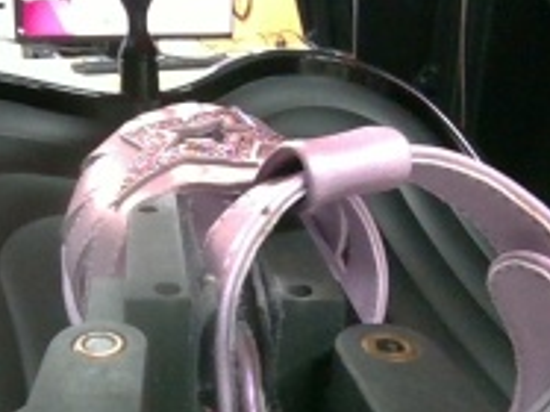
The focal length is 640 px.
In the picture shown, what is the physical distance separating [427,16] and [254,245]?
1614 mm

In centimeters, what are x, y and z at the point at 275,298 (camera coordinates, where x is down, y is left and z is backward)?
(1.2, 0.0, -8.2)

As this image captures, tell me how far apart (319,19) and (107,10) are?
602 mm

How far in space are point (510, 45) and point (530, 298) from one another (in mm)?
1563

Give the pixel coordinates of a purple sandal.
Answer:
(216, 207)

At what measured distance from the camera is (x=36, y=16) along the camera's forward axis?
1536mm

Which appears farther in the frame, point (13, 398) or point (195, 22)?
point (195, 22)

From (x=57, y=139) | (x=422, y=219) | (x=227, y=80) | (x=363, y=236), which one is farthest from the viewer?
(x=227, y=80)

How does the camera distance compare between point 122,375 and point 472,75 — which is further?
point 472,75

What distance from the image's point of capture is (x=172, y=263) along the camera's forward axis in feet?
0.28

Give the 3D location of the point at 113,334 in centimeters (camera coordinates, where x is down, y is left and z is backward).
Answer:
(1.5, 1.9, -7.2)

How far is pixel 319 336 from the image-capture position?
0.267ft

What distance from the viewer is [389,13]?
1593 millimetres

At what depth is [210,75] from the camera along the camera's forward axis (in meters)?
0.29

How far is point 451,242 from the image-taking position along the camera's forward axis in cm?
26.4

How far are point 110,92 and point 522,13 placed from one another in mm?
1461

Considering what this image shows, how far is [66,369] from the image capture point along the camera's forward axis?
0.213 feet

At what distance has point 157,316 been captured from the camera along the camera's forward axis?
7.7cm
